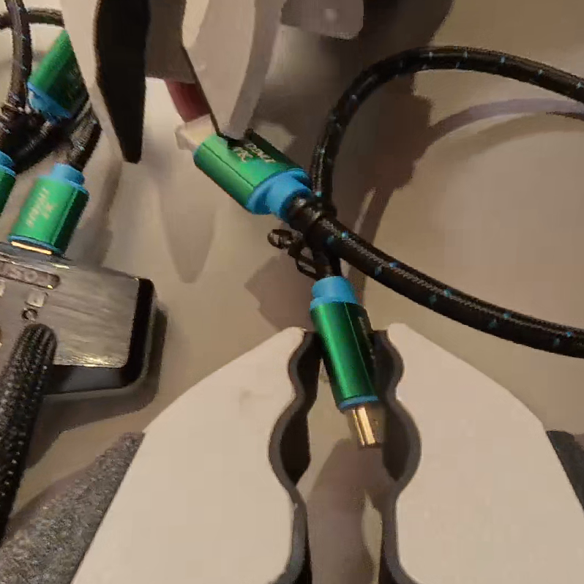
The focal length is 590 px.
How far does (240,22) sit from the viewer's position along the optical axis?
0.15 m

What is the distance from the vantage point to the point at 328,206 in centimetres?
14.9

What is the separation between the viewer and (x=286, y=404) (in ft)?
0.33

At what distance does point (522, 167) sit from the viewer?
0.683 ft

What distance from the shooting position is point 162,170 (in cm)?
25.2

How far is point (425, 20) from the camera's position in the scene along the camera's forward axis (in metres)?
0.25

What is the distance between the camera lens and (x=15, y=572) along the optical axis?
7.1 centimetres

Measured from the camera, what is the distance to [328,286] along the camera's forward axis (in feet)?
0.47

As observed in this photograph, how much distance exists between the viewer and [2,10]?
1.084 ft
